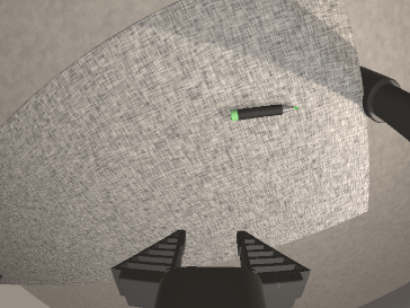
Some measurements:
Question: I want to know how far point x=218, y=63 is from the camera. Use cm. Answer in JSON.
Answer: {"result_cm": 34.4}

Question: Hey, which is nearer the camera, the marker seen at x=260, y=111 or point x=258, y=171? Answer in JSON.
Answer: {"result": "marker seen at x=260, y=111"}

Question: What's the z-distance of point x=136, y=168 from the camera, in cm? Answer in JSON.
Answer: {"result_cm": 44.4}

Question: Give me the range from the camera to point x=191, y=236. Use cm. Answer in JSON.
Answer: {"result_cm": 53.8}

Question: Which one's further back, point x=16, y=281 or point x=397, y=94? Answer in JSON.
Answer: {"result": "point x=16, y=281"}

